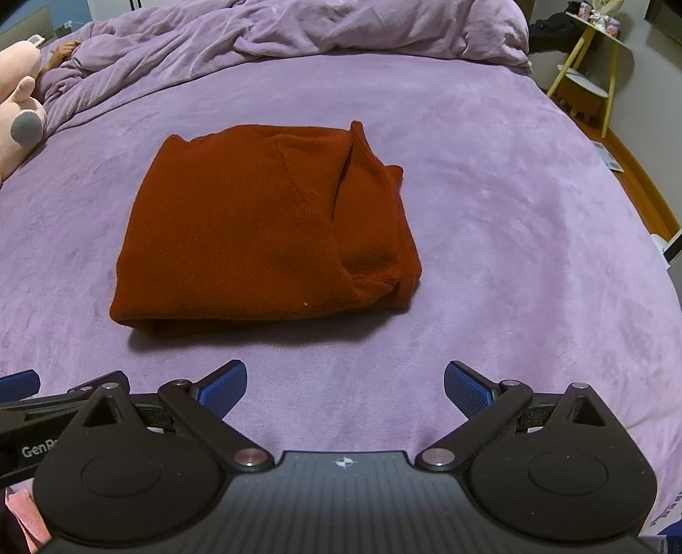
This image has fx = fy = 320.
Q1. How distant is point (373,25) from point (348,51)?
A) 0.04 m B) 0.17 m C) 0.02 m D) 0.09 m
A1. D

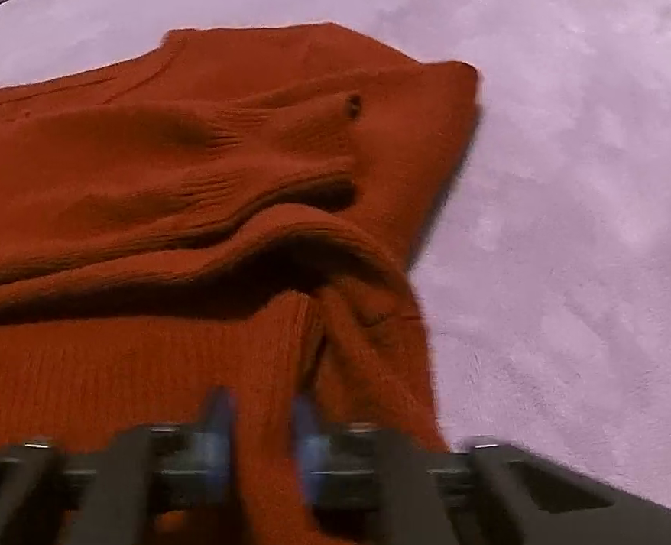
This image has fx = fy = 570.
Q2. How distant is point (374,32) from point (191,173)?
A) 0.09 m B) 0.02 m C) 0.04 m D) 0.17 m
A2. D

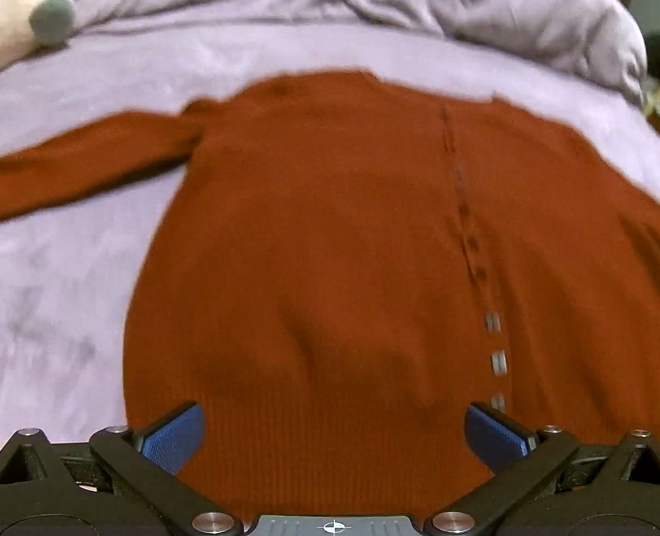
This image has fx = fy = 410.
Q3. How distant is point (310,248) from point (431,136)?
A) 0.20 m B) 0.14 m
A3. A

